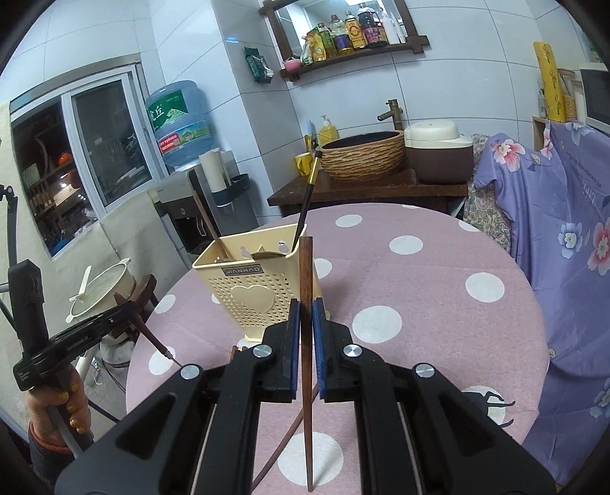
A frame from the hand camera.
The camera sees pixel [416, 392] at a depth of 6.0 cm.
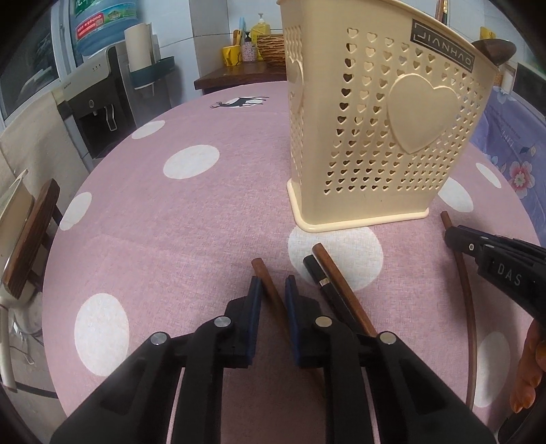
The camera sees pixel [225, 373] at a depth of 9.7 cm.
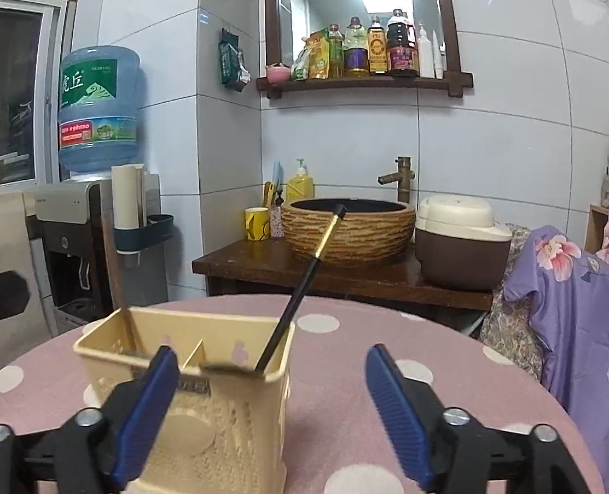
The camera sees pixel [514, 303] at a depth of 66.1 cm.
